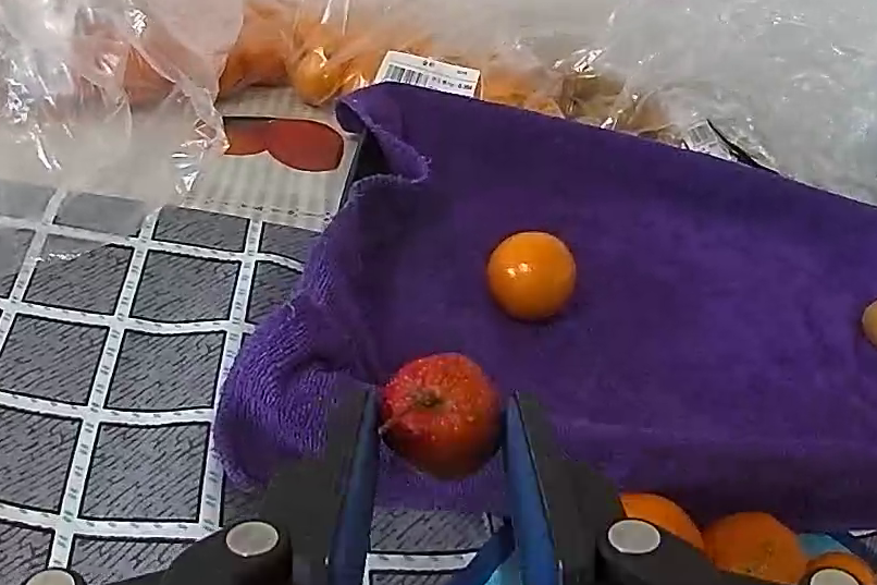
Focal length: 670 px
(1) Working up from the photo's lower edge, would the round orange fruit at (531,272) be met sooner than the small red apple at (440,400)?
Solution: no
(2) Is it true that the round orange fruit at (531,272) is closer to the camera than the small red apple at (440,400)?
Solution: no
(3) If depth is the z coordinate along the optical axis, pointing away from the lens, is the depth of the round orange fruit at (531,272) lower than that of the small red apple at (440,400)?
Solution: no
